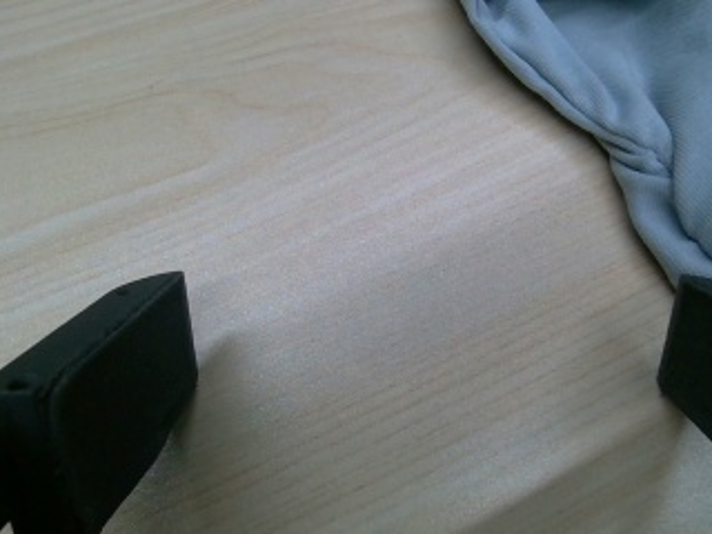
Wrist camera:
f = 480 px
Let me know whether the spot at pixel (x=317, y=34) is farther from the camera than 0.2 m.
no
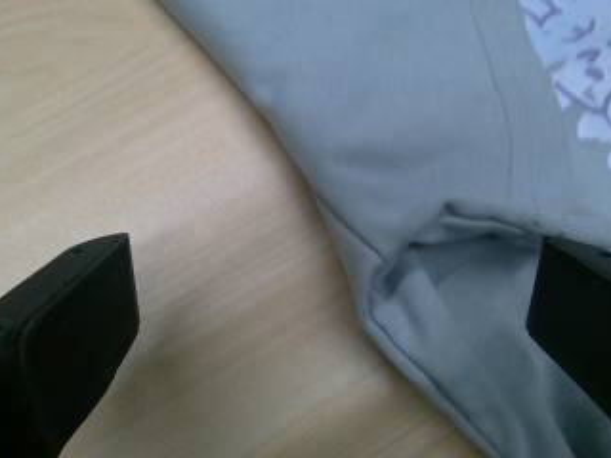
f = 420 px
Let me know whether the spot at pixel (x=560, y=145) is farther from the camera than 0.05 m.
yes
